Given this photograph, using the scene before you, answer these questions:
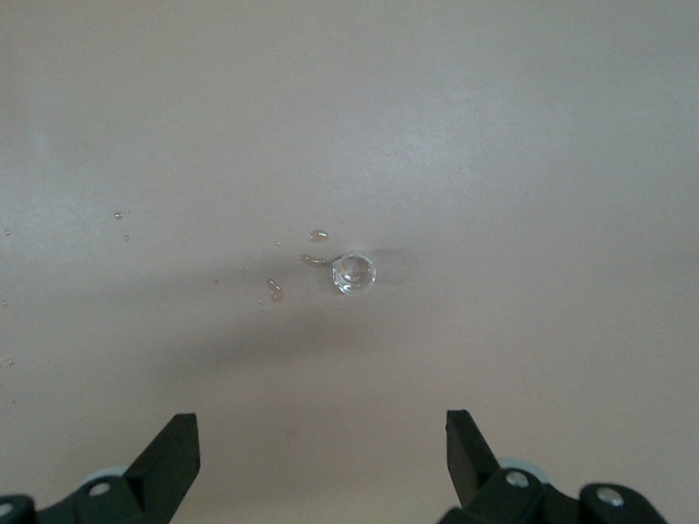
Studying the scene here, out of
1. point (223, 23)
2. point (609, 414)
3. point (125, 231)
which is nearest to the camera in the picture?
point (223, 23)

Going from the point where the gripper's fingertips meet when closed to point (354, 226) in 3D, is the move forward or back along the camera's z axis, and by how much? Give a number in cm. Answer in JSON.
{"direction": "forward", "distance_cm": 39.1}

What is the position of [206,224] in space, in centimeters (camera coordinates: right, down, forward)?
(-19.1, -5.2, 55.6)

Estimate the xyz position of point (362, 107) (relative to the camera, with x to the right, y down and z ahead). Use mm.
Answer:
(13, -197, 533)

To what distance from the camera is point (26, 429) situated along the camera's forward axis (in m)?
0.60

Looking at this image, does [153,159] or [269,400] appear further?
[269,400]

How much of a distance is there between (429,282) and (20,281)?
0.56 m

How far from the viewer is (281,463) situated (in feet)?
1.99

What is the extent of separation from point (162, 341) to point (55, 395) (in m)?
0.18

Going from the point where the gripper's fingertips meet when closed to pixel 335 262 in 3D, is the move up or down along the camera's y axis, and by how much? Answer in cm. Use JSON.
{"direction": "up", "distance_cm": 6.1}

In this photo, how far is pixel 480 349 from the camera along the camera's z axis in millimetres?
580

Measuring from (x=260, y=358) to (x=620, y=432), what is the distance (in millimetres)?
523

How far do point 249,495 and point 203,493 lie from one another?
6.8cm

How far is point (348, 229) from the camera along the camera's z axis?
55.6cm

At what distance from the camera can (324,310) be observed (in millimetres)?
572

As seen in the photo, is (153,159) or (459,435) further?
(153,159)

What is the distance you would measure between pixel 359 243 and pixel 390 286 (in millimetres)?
70

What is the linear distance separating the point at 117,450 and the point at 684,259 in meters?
0.83

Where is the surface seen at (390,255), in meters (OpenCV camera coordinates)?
(0.051, -0.010, 0.561)

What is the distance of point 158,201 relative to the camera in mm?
552

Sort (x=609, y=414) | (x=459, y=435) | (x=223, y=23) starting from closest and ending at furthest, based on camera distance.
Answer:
(x=459, y=435) < (x=223, y=23) < (x=609, y=414)

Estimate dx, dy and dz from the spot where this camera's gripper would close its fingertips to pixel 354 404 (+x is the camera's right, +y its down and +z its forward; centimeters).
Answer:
(1.4, 13.8, 42.9)

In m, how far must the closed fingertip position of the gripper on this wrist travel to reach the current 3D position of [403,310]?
0.42

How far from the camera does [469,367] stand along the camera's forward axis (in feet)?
1.92

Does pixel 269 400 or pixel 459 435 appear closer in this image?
pixel 459 435

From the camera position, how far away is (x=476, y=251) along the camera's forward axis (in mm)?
559

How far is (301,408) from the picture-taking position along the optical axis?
59.4cm
